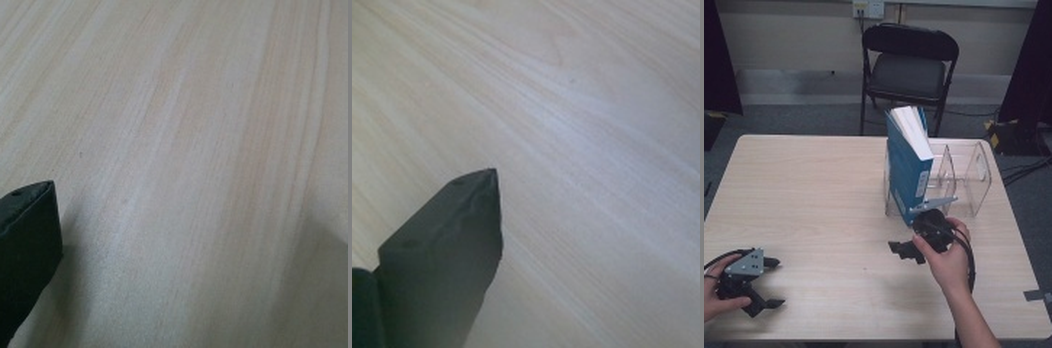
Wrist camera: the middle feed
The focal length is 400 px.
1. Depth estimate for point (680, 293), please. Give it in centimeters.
16.7 centimeters from the camera.
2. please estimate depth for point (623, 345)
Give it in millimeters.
Somewhere near 168 millimeters.
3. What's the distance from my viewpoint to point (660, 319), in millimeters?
167 millimeters from the camera.
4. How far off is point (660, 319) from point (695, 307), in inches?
I'd say 0.6 inches.
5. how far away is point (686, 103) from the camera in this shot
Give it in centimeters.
Estimated at 19.9 centimeters.
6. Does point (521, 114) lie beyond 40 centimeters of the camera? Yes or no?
no
